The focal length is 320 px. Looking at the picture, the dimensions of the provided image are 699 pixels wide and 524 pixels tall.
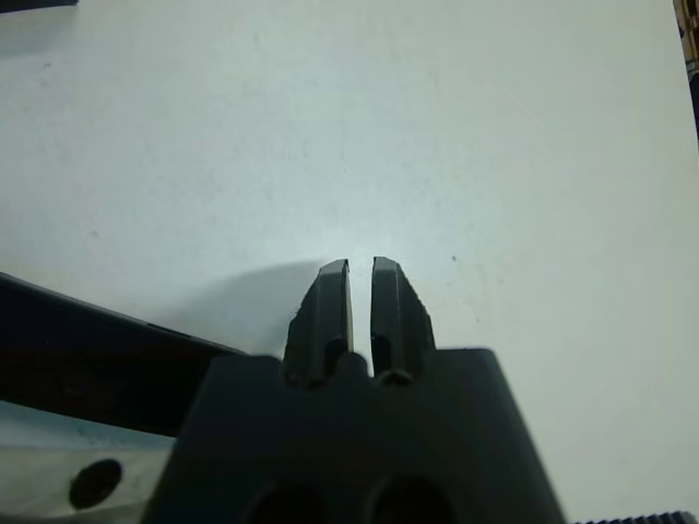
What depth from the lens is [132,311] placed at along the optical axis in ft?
0.34

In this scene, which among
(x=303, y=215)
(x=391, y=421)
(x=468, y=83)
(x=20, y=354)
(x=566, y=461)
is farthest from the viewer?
(x=566, y=461)

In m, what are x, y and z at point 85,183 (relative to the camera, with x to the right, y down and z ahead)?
(-0.083, -0.029, 0.096)

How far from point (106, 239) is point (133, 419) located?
2.24 inches

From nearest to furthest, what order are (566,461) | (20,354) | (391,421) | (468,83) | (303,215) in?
(391,421)
(20,354)
(303,215)
(468,83)
(566,461)

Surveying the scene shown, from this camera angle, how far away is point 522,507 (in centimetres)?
4.0

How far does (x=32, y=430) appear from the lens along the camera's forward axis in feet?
0.29

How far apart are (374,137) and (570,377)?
210 mm

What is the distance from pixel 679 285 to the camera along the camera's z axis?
33.3cm

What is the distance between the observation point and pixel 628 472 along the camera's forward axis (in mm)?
276

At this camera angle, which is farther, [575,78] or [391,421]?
[575,78]

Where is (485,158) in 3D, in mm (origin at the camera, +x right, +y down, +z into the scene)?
(71, -69, 184)

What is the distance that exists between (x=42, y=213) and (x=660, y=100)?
1.561 feet

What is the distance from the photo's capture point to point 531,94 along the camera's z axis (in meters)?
0.20

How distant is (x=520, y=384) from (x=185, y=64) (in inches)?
8.99

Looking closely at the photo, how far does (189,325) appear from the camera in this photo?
4.34 inches

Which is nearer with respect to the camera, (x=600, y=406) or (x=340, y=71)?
(x=340, y=71)

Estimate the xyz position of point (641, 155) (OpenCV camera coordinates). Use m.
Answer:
(0.252, -0.112, 0.286)

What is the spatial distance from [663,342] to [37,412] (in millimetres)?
448

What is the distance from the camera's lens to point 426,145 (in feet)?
0.53

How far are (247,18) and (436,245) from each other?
12.3 cm

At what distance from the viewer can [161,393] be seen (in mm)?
104

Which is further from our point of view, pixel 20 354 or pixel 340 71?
pixel 340 71
